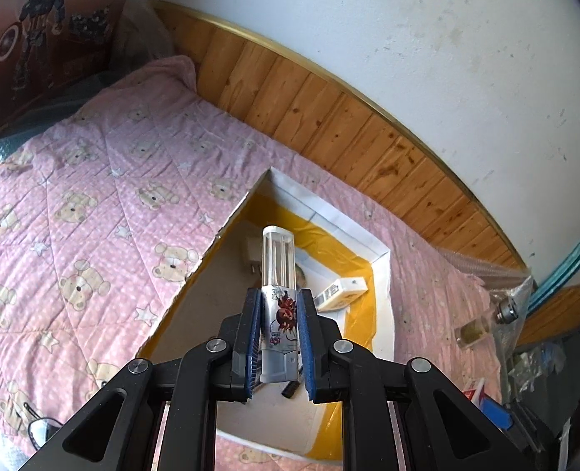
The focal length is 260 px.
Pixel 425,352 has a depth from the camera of 458 millimetres.
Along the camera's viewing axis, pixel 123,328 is 230 millimetres out.
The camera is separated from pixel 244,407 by 246 millimetres.
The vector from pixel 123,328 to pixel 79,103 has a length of 498 millimetres.
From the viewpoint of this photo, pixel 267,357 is 108 millimetres away.
